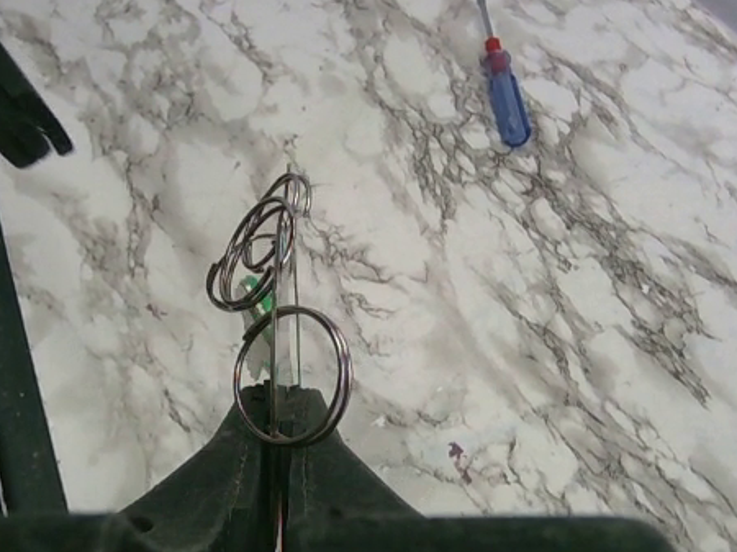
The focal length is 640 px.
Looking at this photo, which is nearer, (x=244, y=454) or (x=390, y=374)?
(x=244, y=454)

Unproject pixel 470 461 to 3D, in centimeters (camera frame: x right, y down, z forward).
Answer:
(5.8, 10.6, 36.6)

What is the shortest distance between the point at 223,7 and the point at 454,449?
1.442 feet

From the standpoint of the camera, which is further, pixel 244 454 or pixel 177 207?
pixel 177 207

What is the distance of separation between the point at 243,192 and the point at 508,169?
20.7 centimetres

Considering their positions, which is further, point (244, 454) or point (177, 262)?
point (177, 262)

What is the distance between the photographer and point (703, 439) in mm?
402

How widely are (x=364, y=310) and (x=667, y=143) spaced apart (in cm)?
32.4

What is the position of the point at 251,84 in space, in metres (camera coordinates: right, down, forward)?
(-0.096, -0.155, 0.526)

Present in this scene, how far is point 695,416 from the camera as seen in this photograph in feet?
1.347

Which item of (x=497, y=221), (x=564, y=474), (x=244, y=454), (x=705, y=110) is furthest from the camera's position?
(x=705, y=110)

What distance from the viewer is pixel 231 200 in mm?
450

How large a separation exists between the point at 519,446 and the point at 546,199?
206 mm

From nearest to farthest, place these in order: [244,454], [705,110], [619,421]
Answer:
[244,454]
[619,421]
[705,110]

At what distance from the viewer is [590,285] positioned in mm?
460

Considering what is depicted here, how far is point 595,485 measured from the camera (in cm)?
37.1

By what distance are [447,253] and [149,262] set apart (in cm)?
20.2

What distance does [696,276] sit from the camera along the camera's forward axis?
1.581ft

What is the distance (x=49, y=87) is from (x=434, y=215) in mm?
313

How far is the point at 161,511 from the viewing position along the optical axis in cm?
7.4

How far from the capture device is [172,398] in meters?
0.357

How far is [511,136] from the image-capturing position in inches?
20.68

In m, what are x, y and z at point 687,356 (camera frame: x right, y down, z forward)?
(0.210, 0.054, 0.438)
